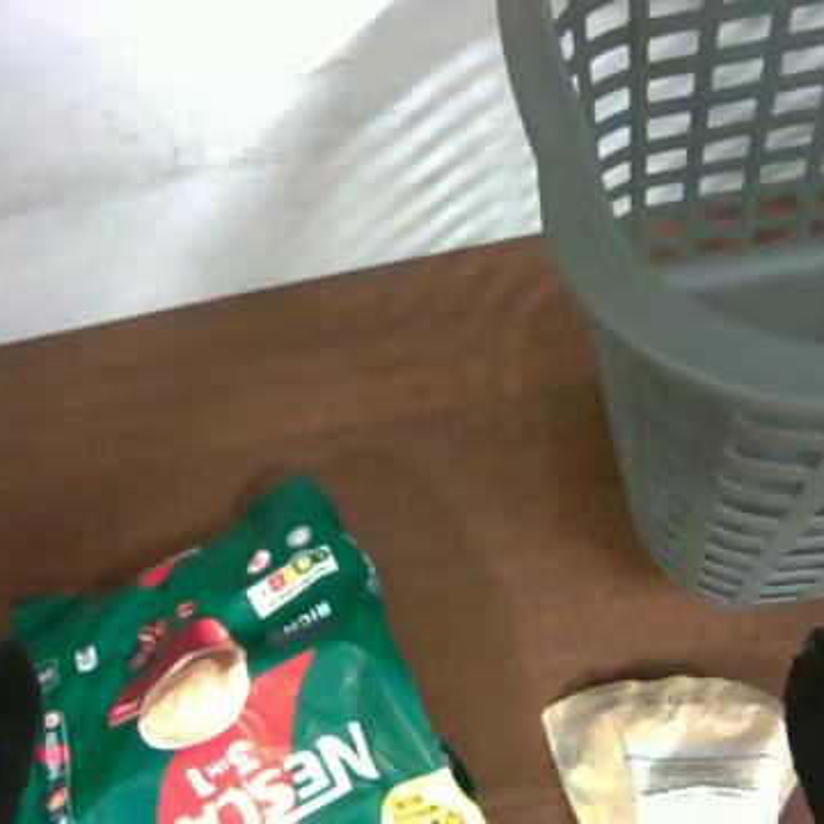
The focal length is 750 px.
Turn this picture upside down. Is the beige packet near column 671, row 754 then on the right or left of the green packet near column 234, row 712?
left
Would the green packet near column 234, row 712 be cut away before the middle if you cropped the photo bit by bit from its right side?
no
